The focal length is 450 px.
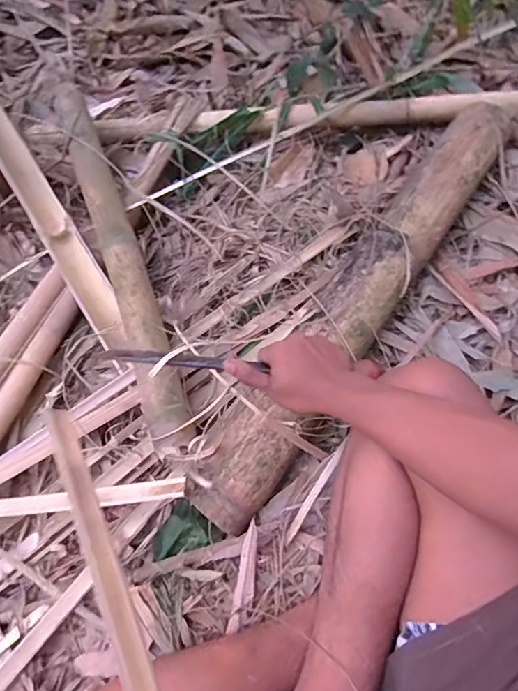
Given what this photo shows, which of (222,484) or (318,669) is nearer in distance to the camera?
(318,669)

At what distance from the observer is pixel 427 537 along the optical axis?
1.439 feet

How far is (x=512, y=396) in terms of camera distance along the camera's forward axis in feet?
2.089

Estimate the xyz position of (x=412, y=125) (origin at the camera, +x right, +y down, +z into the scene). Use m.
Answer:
(0.333, -0.476, 0.951)

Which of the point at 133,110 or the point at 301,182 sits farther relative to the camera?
the point at 133,110

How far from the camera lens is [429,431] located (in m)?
0.400

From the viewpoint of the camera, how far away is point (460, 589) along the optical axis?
41.4 cm

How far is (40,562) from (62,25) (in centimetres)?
121.0

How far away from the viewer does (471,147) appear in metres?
0.771

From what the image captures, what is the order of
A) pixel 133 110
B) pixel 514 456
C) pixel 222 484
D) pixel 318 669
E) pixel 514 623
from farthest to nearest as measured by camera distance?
pixel 133 110 > pixel 222 484 > pixel 318 669 > pixel 514 623 > pixel 514 456

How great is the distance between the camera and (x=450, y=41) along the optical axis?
43.37 inches

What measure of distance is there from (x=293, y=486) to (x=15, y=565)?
0.404m

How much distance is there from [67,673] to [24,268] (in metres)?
0.702

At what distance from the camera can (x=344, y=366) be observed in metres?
0.508

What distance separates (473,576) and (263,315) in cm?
50.7

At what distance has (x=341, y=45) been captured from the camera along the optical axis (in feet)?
3.785

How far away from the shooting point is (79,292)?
813 mm

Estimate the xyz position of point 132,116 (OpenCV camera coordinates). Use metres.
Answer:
(-0.301, -0.544, 1.063)

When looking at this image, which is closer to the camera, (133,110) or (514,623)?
(514,623)

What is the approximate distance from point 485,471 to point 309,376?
19.5 centimetres

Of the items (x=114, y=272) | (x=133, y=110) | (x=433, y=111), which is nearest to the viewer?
(x=114, y=272)

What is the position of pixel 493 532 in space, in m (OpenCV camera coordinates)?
(0.208, 0.166, 0.401)

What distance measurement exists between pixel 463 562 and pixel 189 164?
0.865 m
